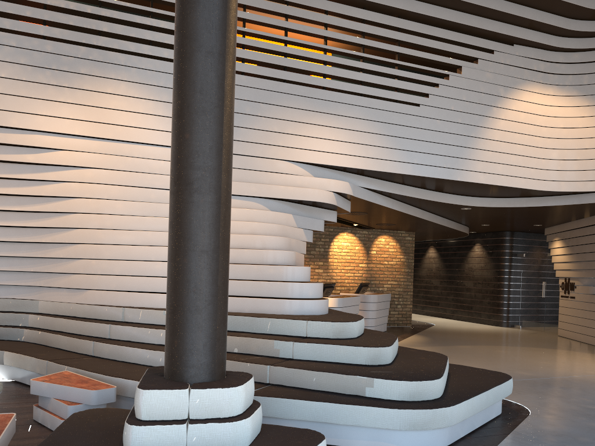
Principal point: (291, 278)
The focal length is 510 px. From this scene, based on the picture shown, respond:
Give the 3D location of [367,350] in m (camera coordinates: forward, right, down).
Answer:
(4.56, 0.68, 0.64)

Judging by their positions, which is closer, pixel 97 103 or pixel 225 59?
pixel 225 59

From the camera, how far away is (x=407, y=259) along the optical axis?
1364cm

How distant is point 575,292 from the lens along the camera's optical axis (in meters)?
12.0

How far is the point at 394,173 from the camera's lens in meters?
7.65

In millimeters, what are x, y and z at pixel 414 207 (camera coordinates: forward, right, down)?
(9865, 2358, -1364)

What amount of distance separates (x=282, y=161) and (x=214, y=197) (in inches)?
161

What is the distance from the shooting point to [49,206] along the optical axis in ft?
19.9

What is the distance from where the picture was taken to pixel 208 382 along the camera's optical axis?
2.97 m

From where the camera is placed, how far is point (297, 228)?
7.02 metres

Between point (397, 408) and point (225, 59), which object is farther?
point (397, 408)

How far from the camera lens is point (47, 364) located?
530 centimetres

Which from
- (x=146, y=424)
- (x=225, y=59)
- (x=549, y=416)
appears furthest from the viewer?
(x=549, y=416)

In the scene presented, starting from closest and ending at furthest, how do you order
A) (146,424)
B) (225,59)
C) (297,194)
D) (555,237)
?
(146,424) < (225,59) < (297,194) < (555,237)

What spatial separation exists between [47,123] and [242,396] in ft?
15.0

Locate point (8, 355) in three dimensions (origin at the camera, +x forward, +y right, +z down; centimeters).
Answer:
(576, -318, 87)

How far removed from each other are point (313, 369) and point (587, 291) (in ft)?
30.8

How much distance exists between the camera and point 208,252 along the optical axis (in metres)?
3.00

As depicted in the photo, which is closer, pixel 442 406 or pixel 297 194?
pixel 442 406

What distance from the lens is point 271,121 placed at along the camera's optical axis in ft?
22.5

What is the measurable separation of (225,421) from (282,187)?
4.48 meters

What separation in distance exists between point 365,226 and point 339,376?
852 centimetres

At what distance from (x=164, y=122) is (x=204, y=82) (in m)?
3.64
